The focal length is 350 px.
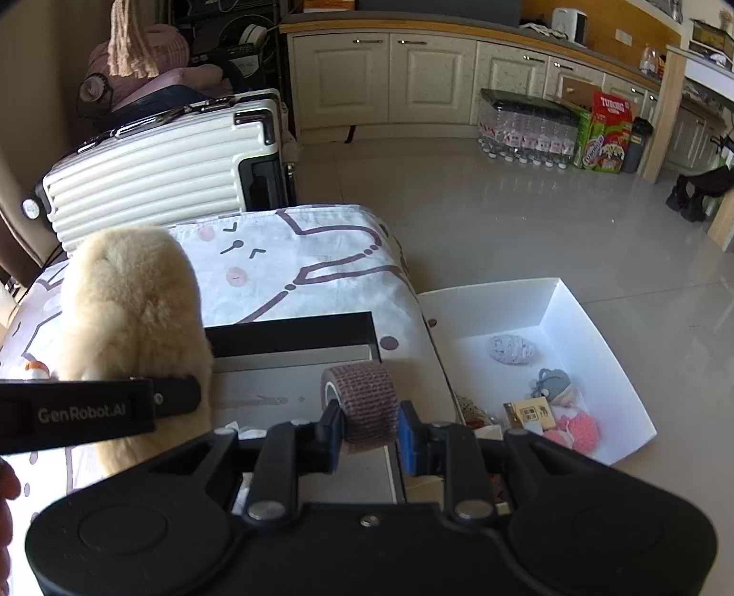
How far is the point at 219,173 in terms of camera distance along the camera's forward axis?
51.9 centimetres

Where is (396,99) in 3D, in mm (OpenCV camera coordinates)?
(109, -780, 1234)

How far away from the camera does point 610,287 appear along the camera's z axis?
2.300 feet

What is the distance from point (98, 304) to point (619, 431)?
577 millimetres

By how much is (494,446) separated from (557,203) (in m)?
1.127

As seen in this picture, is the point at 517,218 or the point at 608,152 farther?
the point at 608,152

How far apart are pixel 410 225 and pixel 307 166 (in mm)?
503

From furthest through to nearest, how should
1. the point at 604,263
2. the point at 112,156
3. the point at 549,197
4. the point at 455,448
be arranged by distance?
the point at 549,197 > the point at 604,263 > the point at 112,156 > the point at 455,448

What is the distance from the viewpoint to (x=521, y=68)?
45.64 inches

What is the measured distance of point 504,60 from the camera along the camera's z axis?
113.4cm

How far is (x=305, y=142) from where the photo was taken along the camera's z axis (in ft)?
4.294

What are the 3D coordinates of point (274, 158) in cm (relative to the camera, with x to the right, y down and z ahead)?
(-14.8, -22.7, 52.8)

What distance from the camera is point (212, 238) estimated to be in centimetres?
52.4

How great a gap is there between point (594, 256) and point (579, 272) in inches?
4.59

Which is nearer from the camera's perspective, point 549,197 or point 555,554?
point 555,554

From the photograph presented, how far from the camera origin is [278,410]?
1.030ft

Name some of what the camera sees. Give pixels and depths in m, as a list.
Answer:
- white box (603, 343): 0.433 m
- black tray (290, 332): 0.318 m
- brown bandage roll (366, 400): 0.130 m

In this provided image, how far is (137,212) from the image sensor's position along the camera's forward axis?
0.523 metres
